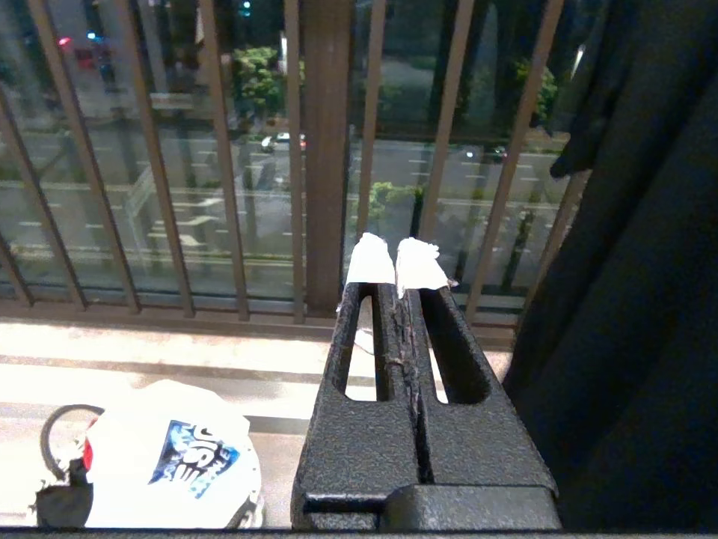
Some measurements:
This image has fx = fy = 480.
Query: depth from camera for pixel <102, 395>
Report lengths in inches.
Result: 47.5
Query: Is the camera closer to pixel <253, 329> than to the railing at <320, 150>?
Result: Nope.
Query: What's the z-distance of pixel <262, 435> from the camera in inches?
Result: 50.0
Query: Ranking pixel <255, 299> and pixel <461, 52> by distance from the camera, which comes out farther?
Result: pixel <255, 299>
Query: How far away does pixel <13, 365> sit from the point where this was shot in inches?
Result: 43.7
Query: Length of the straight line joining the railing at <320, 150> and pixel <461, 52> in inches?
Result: 11.1
